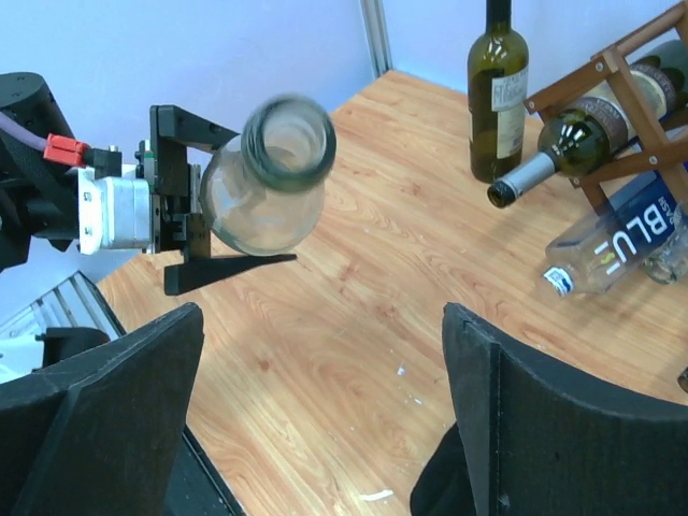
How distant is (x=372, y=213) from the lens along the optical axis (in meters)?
0.71

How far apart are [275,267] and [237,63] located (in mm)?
370

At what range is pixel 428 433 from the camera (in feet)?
1.61

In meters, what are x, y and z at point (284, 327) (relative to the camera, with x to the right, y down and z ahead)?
(-0.080, 0.092, 0.618)

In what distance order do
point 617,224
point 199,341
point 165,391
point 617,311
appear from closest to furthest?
point 165,391 < point 199,341 < point 617,224 < point 617,311

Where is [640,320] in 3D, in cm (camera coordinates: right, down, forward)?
(32.9, 7.0, 51.3)

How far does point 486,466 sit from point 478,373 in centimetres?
2.1

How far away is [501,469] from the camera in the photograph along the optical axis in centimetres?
9.6

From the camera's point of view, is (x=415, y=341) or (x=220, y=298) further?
(x=220, y=298)

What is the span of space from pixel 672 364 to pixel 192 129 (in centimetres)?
51.3

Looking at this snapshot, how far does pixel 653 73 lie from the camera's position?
478 millimetres

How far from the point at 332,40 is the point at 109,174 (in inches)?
29.12

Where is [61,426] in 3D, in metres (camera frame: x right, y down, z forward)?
(-0.046, 0.027, 0.074)

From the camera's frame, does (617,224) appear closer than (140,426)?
No

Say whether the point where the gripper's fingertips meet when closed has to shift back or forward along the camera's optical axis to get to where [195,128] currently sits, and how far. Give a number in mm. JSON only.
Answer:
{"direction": "forward", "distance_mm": 181}

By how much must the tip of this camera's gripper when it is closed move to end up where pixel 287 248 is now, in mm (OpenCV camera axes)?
(-34, -25, 191)

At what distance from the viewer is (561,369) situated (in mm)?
92

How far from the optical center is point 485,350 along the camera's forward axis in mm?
106

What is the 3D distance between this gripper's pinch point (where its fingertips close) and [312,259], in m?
0.54

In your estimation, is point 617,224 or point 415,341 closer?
point 617,224

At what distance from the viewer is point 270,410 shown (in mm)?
547

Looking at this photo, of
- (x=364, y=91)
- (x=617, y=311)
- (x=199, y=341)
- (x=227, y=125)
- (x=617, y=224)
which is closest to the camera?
(x=199, y=341)

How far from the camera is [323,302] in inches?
24.77

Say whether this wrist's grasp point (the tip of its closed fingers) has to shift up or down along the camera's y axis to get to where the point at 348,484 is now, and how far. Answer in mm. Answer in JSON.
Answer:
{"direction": "down", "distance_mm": 214}

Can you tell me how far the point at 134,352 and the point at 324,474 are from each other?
439 mm

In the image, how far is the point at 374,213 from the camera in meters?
0.71

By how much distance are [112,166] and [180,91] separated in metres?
0.55
